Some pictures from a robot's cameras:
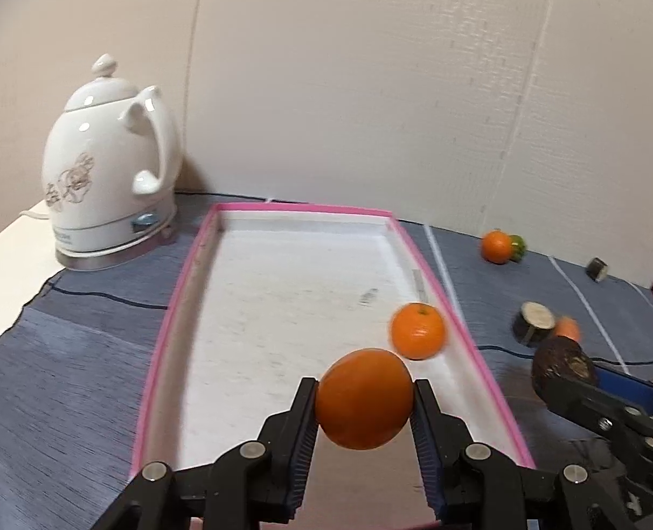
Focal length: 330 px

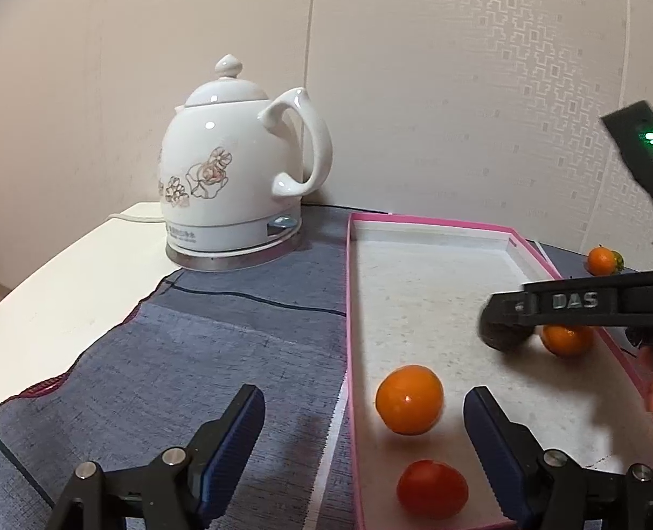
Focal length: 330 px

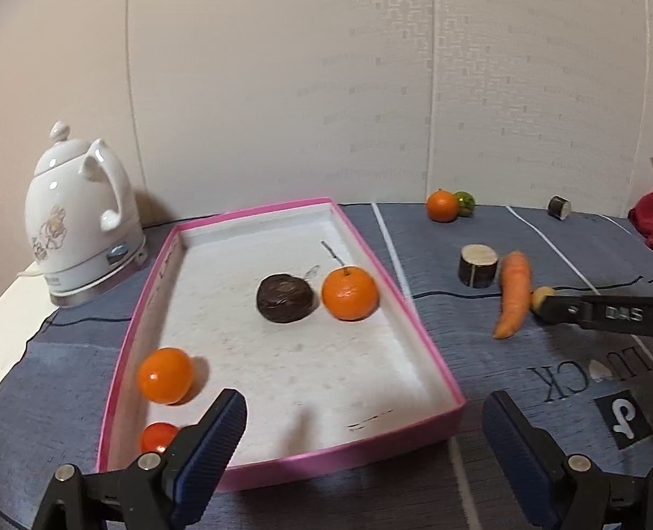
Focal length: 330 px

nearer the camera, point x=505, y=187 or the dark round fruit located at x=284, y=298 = The dark round fruit located at x=284, y=298
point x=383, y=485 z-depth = 130 mm
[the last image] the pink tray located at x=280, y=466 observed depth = 122 mm
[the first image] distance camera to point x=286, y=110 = 347 mm
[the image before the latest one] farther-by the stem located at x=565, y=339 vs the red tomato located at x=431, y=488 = 76 mm
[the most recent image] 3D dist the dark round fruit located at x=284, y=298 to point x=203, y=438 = 155 mm
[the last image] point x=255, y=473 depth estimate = 122 mm
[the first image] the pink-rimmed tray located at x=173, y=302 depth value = 195 mm
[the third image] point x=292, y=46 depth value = 330 mm
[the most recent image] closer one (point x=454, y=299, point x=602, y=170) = Point x=454, y=299
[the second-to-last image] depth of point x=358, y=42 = 323 mm
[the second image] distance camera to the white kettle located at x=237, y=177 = 261 mm
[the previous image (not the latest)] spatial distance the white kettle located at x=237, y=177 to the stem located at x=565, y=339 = 277 mm
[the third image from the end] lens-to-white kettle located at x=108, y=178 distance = 232 mm
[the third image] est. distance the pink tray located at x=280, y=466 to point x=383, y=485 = 50 mm
